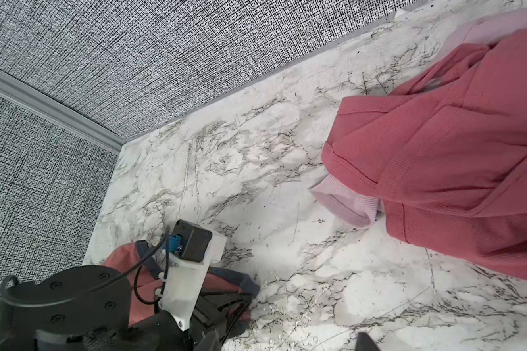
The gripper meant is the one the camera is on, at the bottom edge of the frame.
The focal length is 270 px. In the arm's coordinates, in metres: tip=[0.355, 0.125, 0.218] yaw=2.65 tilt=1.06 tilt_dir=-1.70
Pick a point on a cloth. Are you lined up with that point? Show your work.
Cloth: at (356, 208)
Where the gripper would land if it went straight down: (402, 347)
Offset right in the picture ≈ -0.016 m
Offset up in the picture ≈ 0.123 m
Picture right, in the arm's axes = (cos(yaw), sin(yaw)) = (cos(2.65), sin(2.65)) = (-0.882, 0.472)
Picture up, in the arm's axes = (-sin(yaw), cos(yaw)) = (-0.472, -0.882)
Move = offset right × picture right + offset up × picture up = -0.016 × (-0.882, 0.472) + 0.123 × (-0.472, -0.882) = (-0.044, -0.116) m
Goal = tip + move = (0.355, 0.125) + (-0.044, -0.116) = (0.311, 0.009) m
Distance to move = √((-0.044)² + (-0.116)²) = 0.124 m
Lined up (within 0.02 m)? 0.124 ≥ 0.02, so no
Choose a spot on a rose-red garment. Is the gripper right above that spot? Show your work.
Rose-red garment: at (520, 166)
Where the gripper would land if it went straight down: (402, 347)
Offset right in the picture ≈ 0.113 m
Offset up in the picture ≈ 0.101 m
Picture right, in the arm's axes = (cos(yaw), sin(yaw)) = (cos(2.65), sin(2.65)) = (-0.882, 0.472)
Picture up, in the arm's axes = (-sin(yaw), cos(yaw)) = (-0.472, -0.882)
Move = offset right × picture right + offset up × picture up = 0.113 × (-0.882, 0.472) + 0.101 × (-0.472, -0.882) = (-0.147, -0.036) m
Goal = tip + move = (0.355, 0.125) + (-0.147, -0.036) = (0.208, 0.089) m
Distance to move = √((-0.147)² + (-0.036)²) = 0.151 m
Lined up (within 0.02 m)? 0.151 ≥ 0.02, so no
